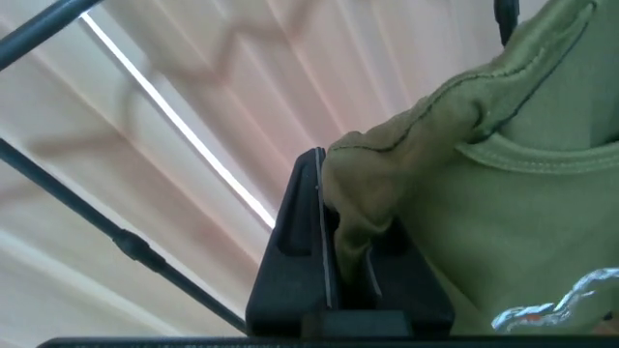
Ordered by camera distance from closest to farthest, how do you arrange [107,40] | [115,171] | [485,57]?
1. [107,40]
2. [115,171]
3. [485,57]

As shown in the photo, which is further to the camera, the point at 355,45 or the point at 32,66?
the point at 355,45

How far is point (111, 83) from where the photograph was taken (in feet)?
1.72

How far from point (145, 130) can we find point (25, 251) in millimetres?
349

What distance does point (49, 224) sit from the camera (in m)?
0.61

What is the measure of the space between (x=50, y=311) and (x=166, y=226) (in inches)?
14.08

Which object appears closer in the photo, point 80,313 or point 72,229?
point 72,229

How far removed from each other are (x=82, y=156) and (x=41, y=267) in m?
0.28

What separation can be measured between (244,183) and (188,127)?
0.573ft

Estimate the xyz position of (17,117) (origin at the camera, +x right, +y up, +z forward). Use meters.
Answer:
(-0.470, 0.097, 0.506)

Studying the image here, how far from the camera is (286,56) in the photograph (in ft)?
2.08

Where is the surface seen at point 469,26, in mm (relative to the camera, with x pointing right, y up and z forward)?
(383, 350, 719)

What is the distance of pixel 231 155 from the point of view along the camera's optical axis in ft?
2.13

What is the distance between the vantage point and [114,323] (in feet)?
2.73

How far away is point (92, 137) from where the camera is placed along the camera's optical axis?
0.58 metres

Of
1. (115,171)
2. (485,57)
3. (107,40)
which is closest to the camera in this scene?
(107,40)

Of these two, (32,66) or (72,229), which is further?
(72,229)

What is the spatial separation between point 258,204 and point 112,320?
52.1 centimetres

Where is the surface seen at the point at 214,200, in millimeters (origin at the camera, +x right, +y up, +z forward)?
(-211, -57, 727)

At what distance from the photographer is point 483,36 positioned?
0.74 meters

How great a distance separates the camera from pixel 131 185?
25.11 inches

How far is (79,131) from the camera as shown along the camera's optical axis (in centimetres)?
56.3

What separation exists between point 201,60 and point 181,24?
6.8 centimetres
